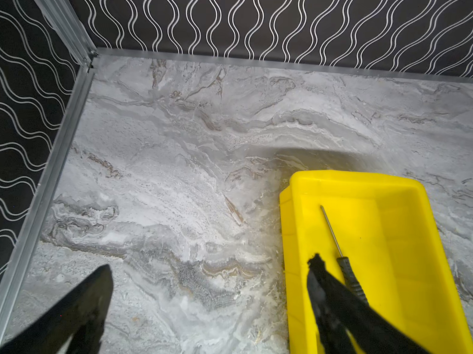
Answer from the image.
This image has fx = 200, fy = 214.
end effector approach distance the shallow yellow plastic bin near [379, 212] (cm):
20
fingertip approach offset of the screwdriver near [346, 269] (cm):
13
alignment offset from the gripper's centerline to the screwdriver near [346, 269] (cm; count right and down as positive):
19, 17
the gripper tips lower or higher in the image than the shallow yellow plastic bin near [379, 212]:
lower
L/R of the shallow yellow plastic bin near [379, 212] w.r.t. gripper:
right
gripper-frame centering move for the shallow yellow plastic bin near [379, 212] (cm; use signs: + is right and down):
27, 12
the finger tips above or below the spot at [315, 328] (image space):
above
